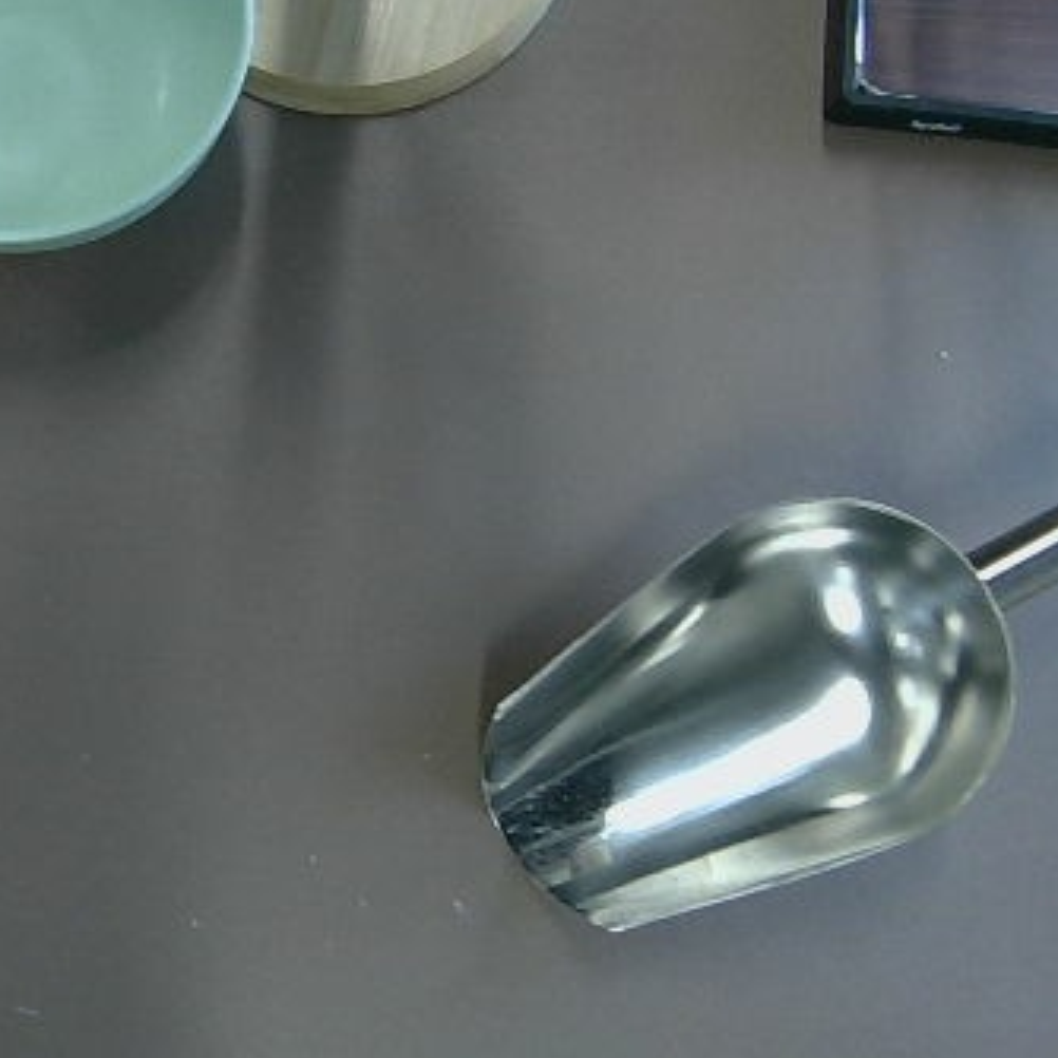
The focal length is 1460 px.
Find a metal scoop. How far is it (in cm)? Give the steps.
Location: (755, 723)
Edges: (842, 498), (953, 804)
Span in the image = √((953 - 842)² + (804 - 498)²) = 326 px
True span ≈ 8.9 cm
Depth = focal length × true span / span in the image = 1460 × 8.9 / 326 = 39.9 cm
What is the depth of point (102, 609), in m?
0.433
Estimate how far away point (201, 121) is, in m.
0.423
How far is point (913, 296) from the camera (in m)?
0.465
